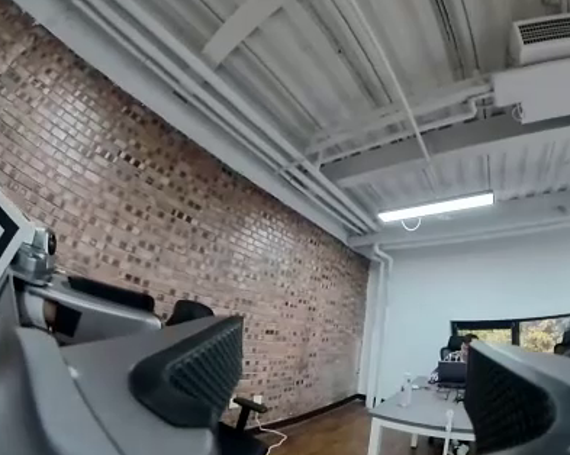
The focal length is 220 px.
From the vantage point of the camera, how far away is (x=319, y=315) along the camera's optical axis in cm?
252.1

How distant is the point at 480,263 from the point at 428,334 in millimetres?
1277

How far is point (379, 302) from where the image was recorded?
9.694 ft

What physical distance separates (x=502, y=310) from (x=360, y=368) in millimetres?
2264

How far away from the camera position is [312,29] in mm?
1168

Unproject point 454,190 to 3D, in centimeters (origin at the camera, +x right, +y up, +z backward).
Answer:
(207.8, 47.0, -214.1)

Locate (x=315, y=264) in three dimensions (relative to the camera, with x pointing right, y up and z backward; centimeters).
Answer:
(35.3, -44.6, -260.1)

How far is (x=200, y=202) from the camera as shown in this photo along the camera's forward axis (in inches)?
69.61

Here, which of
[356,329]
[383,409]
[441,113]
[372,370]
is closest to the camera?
[383,409]

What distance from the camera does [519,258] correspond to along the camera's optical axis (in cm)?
179.0

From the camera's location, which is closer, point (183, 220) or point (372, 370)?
point (183, 220)

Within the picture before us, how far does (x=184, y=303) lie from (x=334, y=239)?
2.090 meters

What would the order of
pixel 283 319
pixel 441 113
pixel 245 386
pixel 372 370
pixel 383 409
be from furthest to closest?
1. pixel 372 370
2. pixel 283 319
3. pixel 245 386
4. pixel 441 113
5. pixel 383 409

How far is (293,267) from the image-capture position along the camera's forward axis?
2.355m

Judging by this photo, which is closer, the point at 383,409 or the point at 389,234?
the point at 383,409

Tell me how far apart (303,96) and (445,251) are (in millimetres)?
2868

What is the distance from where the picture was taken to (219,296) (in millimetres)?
1770

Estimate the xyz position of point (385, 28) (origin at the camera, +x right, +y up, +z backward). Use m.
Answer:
(0.531, 1.276, -0.975)

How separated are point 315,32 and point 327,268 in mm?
2454

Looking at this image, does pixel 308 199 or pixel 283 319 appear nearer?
pixel 283 319

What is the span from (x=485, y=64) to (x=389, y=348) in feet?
11.611

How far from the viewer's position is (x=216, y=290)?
1765mm

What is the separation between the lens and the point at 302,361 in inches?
87.48
